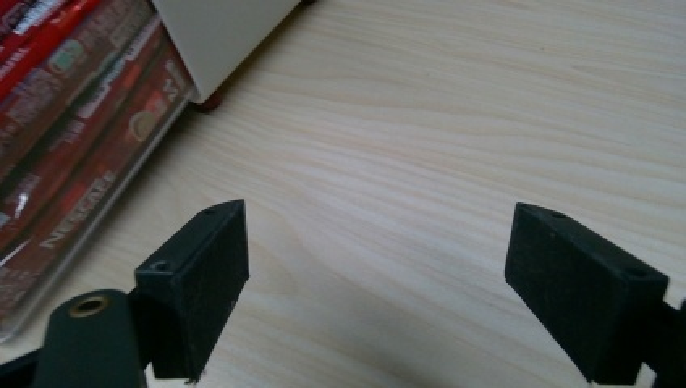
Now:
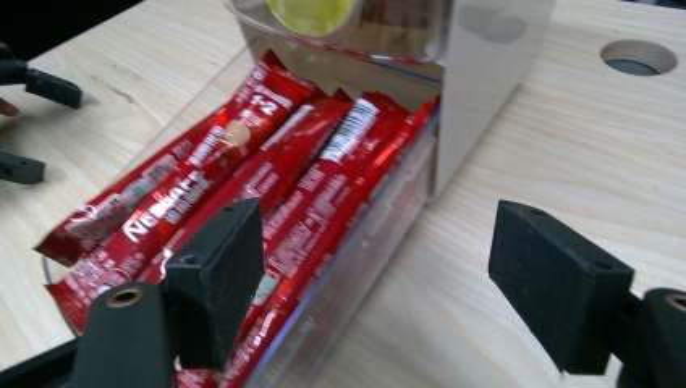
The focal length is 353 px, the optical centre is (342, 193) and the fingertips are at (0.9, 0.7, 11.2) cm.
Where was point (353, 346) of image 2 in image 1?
[113, 253]
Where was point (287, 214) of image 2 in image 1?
out of view
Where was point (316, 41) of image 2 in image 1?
out of view
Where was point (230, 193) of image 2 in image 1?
out of view
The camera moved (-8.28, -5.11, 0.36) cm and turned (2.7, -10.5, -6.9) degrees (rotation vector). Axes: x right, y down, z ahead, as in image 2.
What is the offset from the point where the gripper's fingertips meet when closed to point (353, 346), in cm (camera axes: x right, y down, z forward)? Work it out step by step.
Same point in image 1: (113, 253)
Lens distortion: small
Without the rotation = (113, 253) rotated by (-2.7, 10.5, 6.9) degrees = (189, 242)
Parallax in x = 189 - 353 = -164 px
Pixels from centre = 189 - 342 = -153 px
Depth = (focal length × move right - pixels from centre × move ahead) / parallax = (353 × (-8.28) - (-153) × 0.36) / (-164) = (-2922.84 - (-55.08)) / (-164) = -2867.76 / (-164) = 17.5 cm
Right of the camera = (x - centre x) × depth / focal length = (353 - 342) × 17.5 / 353 = 0.5 cm
Down from the camera = (y - centre y) × depth / focal length = (346 - 193) × 17.5 / 353 = 7.6 cm
Offset = (right, down, depth) - fingertips = (0.5, 7.6, 17.5) - (0.9, 0.7, 11.2) = (-0.4, 6.9, 6.3) cm
Between the fingers? no
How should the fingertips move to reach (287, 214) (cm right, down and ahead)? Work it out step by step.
Same point in image 1: out of view, so can't triangulate
Depth ≈ 14.4 cm
Right of the camera = (x - centre x) × depth / focal length = (287 - 342) × 14.4 / 353 = -2.2 cm
Down from the camera = (y - centre y) × depth / focal length = (214 - 193) × 14.4 / 353 = 0.9 cm
Offset = (right, down, depth) - fingertips = (-2.2, 0.9, 14.4) - (0.9, 0.7, 11.2) = (-3.1, 0.2, 3.2) cm
Between the fingers? no
